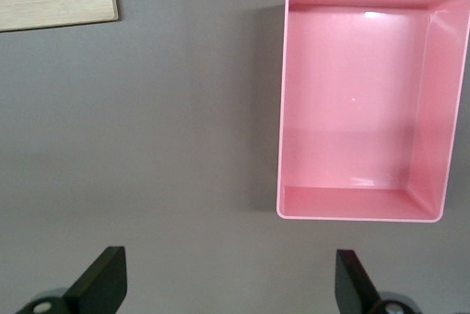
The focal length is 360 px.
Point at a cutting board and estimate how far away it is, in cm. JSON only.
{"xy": [22, 5], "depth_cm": 53.9}
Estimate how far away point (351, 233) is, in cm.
62.8
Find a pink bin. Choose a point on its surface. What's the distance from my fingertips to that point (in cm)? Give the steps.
Where the fingertips would meet: at (234, 256), depth ≈ 16.4 cm
Pink bin: at (375, 55), depth ≈ 56.5 cm
Forward = object depth - fingertip depth = 56.5 - 16.4 = 40.1 cm
Right of the fingertips ≈ 19.8 cm
Down from the fingertips ≈ -17.1 cm
Distance = √(forward² + right² + down²) = √(40.1² + 19.8² + (-17.1)²) = 47.9 cm
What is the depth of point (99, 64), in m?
0.57
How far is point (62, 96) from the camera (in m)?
0.58
